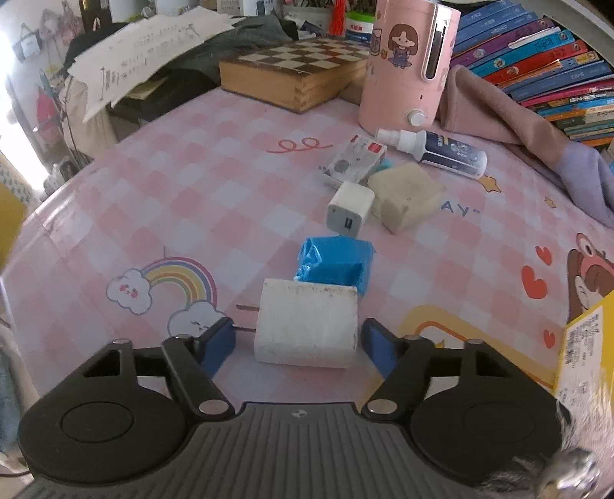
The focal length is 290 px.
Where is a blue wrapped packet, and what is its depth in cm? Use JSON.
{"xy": [334, 263], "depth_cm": 16.0}
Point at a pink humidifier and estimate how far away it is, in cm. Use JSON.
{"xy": [407, 58], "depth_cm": 19.8}
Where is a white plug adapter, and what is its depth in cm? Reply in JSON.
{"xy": [307, 323], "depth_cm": 12.5}
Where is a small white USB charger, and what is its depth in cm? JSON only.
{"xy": [350, 209], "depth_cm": 18.6}
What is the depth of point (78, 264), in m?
0.184
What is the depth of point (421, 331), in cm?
16.4
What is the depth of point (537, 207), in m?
0.239
